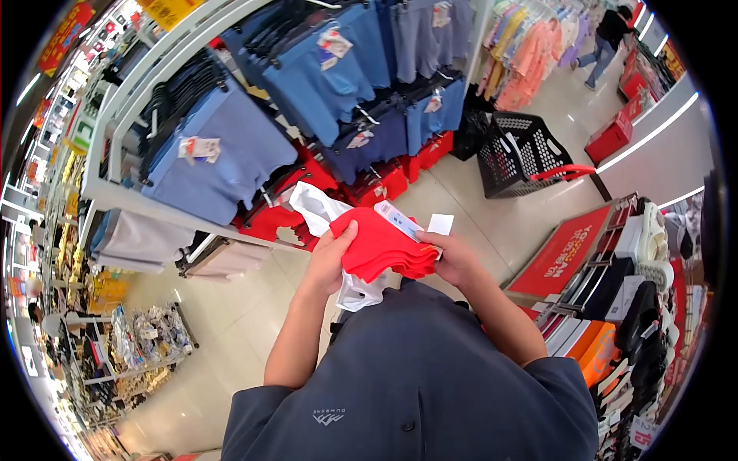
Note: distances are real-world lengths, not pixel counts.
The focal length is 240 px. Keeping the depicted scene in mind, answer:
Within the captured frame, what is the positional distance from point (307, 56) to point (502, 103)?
1.127m

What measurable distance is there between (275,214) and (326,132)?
408mm

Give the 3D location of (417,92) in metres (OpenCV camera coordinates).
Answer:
(0.203, -0.465, 0.695)

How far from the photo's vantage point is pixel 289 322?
35.2 centimetres

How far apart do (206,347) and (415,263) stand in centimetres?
197.8

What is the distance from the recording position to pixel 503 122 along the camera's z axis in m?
1.063

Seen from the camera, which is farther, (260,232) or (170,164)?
(260,232)

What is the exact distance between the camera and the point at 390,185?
3.846 feet

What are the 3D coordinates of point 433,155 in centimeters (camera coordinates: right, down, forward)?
(41.1, -40.0, 121.2)

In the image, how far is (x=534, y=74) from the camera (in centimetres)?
72.0

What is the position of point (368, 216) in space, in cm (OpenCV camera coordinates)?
(1.6, -2.0, 38.2)

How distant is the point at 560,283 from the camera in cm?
70.4

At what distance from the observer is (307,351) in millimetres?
345

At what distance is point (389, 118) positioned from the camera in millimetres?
711

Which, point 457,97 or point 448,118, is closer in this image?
point 457,97

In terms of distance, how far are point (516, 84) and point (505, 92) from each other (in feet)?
0.375

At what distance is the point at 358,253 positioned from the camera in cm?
35.2

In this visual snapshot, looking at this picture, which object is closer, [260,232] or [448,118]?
[260,232]

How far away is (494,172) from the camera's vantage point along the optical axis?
1147mm

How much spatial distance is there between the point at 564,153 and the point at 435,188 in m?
0.871

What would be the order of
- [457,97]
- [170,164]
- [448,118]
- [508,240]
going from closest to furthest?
[170,164] → [457,97] → [448,118] → [508,240]

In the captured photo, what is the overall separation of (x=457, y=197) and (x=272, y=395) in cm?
152.1

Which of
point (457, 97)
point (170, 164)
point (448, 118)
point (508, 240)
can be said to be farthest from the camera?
point (508, 240)
